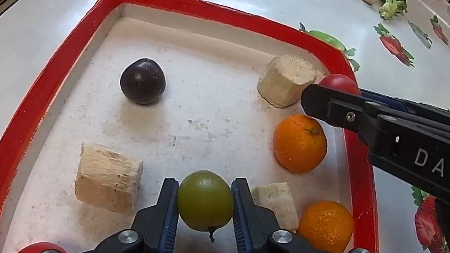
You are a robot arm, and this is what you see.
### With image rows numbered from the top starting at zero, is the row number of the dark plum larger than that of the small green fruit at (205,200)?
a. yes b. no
b

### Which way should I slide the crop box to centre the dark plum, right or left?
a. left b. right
a

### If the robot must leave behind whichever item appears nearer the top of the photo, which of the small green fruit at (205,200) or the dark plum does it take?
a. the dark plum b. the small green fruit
b

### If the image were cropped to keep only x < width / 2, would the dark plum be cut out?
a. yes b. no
b

